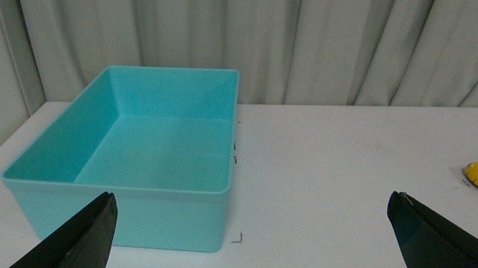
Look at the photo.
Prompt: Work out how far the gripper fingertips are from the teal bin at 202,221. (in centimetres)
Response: Around 26.9 centimetres, I'd say.

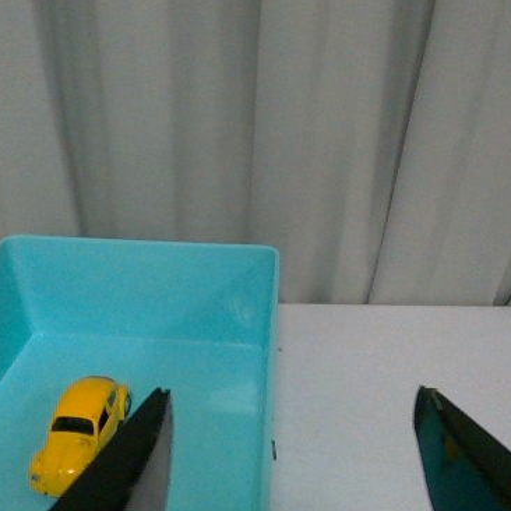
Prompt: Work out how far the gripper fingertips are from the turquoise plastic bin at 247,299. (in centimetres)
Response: Around 38.8 centimetres, I'd say.

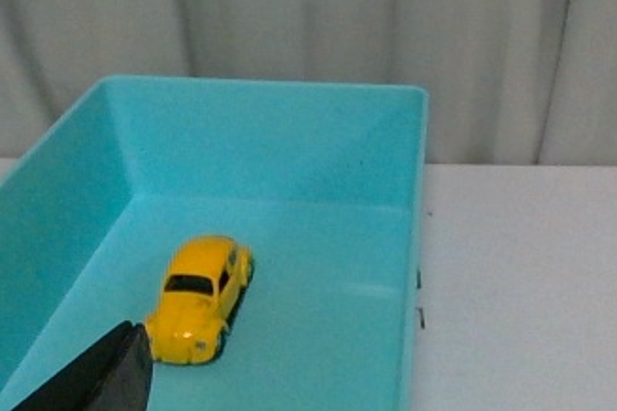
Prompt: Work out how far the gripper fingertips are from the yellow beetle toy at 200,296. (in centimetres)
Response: Around 34.2 centimetres, I'd say.

